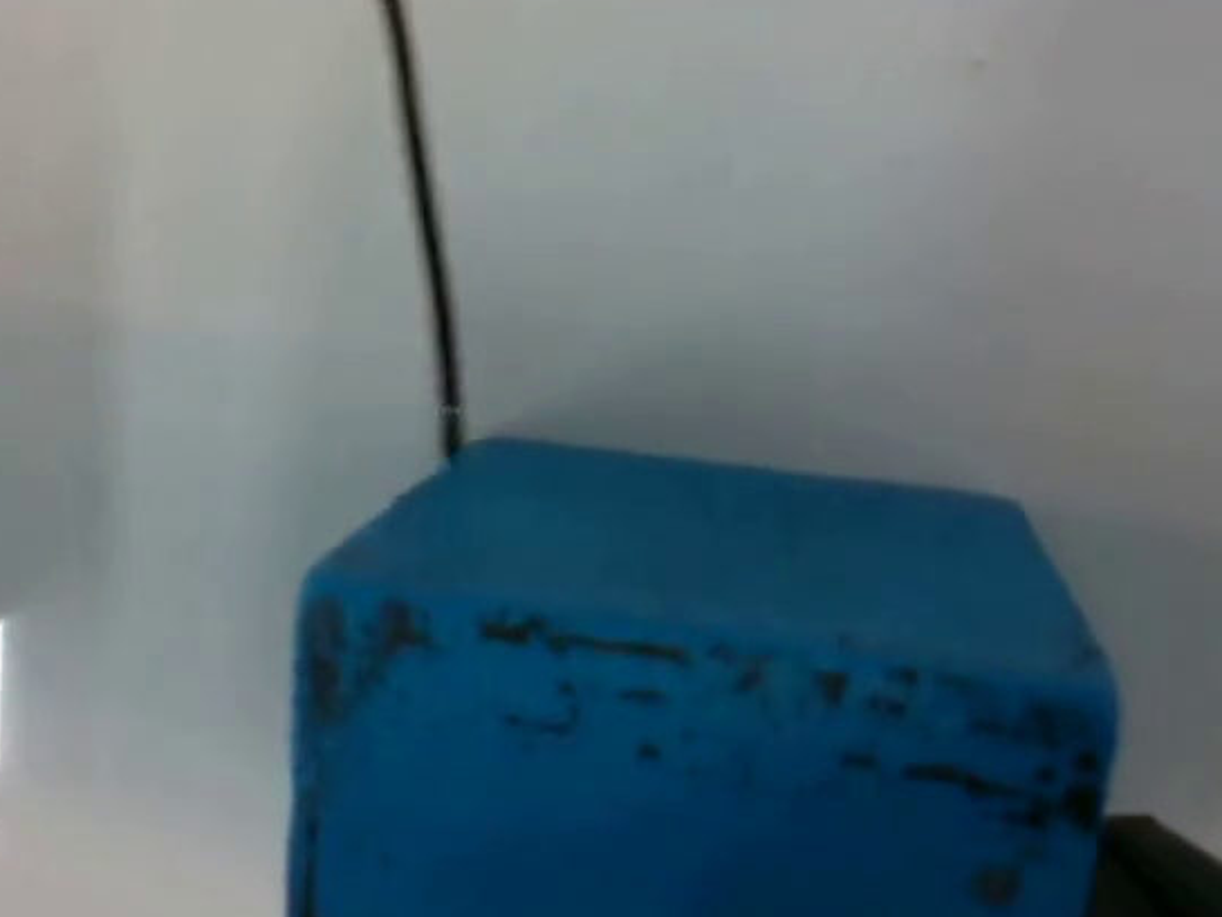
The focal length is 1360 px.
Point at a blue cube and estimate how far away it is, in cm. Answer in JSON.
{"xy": [693, 758], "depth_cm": 8.6}
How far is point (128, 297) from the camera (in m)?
0.140
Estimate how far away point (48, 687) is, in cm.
15.2
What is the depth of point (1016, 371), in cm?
12.5
